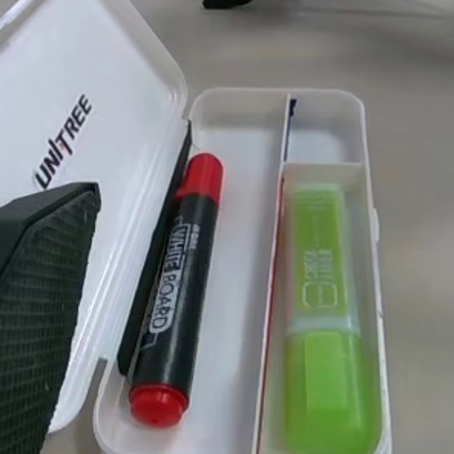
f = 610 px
1. Hit the lid sideways toward the farthest side edge of the frame. Which way is that, left or right?
right
2. Would taping a card over the left half of the image leave the lid mostly uncovered?
no
